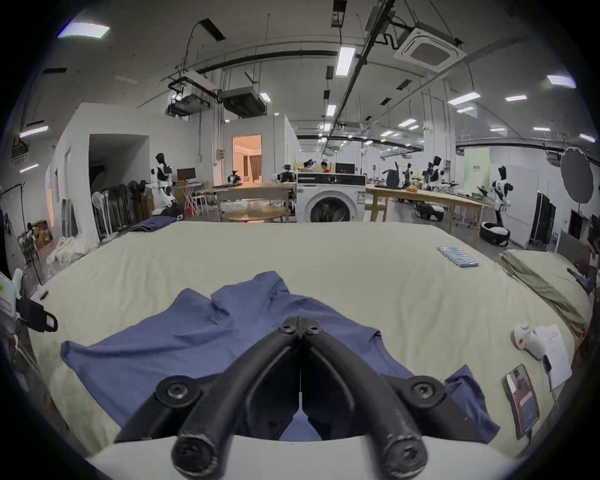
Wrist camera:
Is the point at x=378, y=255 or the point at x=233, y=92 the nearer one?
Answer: The point at x=378, y=255.
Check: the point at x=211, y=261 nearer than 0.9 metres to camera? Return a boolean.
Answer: True
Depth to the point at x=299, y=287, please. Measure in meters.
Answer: 0.43 metres.
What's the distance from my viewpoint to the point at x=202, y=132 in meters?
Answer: 4.63 metres.
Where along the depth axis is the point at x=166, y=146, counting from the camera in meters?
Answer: 3.71 metres.
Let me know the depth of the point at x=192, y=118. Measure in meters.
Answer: 4.39 metres.
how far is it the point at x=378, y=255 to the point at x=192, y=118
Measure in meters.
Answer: 6.91 metres.
